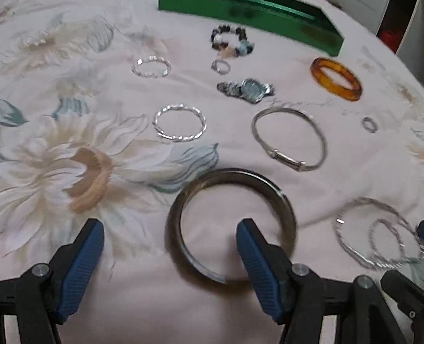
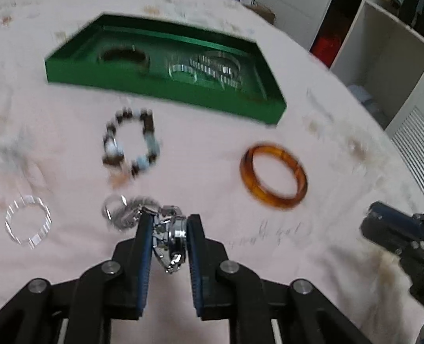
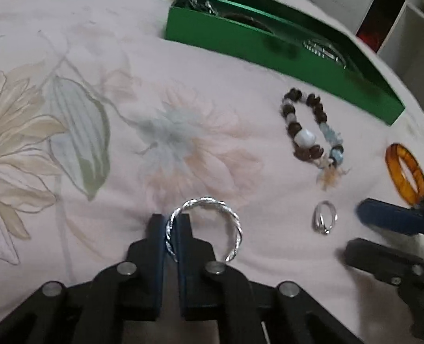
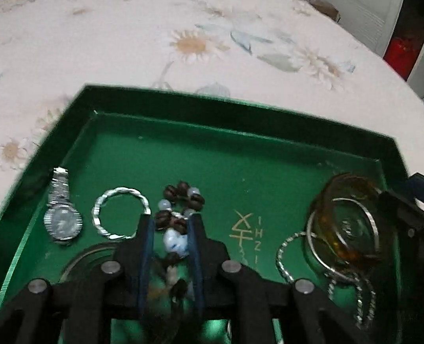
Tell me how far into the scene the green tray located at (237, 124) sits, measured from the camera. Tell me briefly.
The camera is 20.1 cm from the green tray located at (237, 124).
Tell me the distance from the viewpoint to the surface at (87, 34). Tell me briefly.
That's 30.5 cm.
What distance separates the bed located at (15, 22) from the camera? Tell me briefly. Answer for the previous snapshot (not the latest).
Roughly 15.0 cm.
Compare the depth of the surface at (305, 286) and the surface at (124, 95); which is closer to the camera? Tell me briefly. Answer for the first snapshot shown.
The surface at (305, 286) is in front.
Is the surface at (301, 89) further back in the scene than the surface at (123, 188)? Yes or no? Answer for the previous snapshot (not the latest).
yes
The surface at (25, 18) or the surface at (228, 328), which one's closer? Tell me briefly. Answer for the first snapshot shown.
The surface at (228, 328) is the nearer one.
